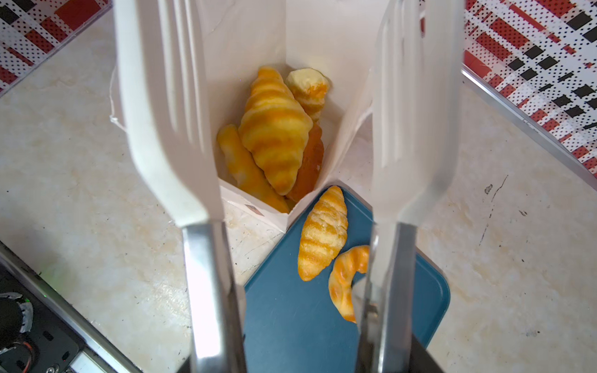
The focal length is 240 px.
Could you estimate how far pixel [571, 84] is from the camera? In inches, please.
It's roughly 16 in from the lens.

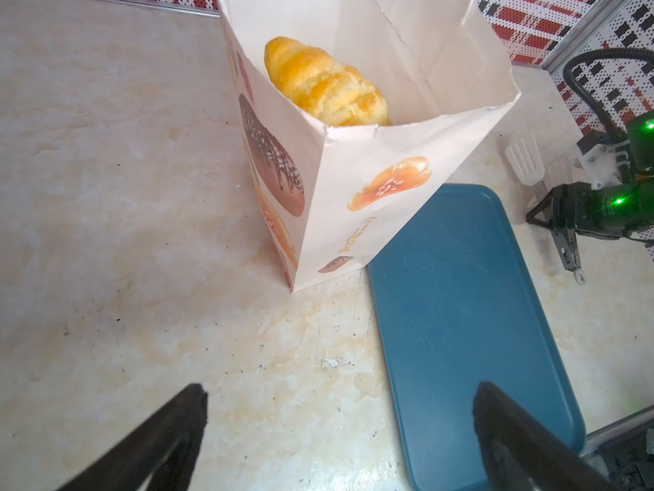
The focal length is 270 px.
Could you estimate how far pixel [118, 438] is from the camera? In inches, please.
It's roughly 11 in from the lens.

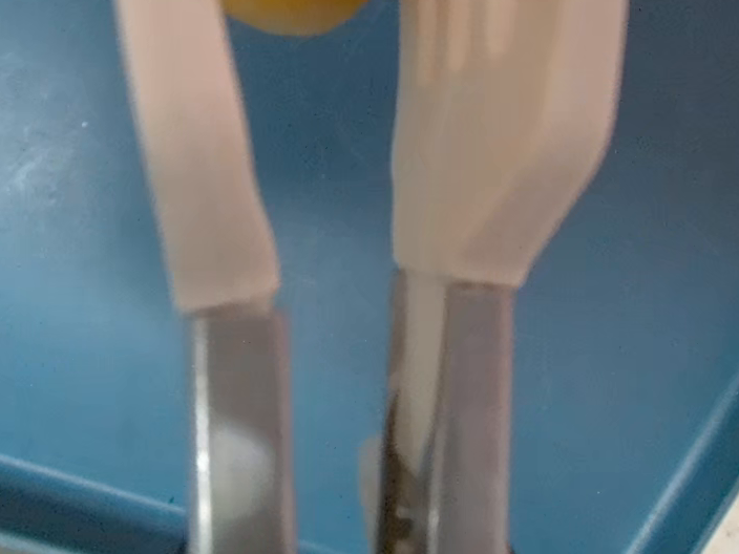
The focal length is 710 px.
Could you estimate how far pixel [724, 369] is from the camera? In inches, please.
It's roughly 8 in from the lens.

